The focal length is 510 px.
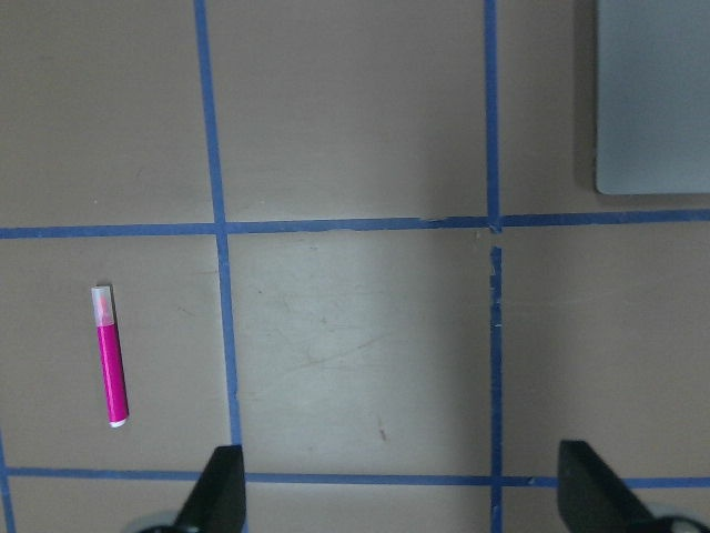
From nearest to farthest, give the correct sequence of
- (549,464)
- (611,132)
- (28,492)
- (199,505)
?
(199,505)
(611,132)
(549,464)
(28,492)

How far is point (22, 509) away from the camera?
20.31 inches

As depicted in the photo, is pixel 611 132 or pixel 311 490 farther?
pixel 311 490

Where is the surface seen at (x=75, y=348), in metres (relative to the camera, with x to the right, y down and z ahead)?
(-0.267, 0.075, 0.487)

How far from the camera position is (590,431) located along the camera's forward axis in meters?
0.463

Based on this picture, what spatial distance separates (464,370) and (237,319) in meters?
0.210

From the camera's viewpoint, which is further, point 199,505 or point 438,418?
point 438,418

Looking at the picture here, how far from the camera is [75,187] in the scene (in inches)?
18.25

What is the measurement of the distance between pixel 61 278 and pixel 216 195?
0.169m

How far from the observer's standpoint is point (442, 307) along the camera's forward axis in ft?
1.495

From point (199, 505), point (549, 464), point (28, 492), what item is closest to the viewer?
point (199, 505)

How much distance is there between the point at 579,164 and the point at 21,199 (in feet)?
1.623

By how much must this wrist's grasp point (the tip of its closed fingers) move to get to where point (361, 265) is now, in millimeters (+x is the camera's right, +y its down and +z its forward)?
(-10, -60, 295)

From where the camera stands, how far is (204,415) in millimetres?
487

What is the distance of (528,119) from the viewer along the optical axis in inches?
16.83

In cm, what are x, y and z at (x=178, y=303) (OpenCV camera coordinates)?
(-16.5, 3.2, 47.3)

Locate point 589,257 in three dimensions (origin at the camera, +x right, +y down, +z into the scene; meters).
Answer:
(0.198, -0.010, 0.441)

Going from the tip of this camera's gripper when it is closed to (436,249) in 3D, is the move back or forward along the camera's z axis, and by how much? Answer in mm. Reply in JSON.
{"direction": "forward", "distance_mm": 288}

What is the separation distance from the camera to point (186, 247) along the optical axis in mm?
464

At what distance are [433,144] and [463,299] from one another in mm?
136

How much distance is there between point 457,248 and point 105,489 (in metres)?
0.413

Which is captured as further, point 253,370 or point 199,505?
point 253,370

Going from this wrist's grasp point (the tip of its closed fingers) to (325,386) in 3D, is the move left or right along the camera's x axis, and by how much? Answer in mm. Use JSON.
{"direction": "left", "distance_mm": 42}

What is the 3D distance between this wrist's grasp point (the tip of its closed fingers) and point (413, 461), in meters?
0.343

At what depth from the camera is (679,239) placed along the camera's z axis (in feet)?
1.423

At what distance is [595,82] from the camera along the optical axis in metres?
0.417

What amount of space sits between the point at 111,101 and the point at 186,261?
0.153 metres
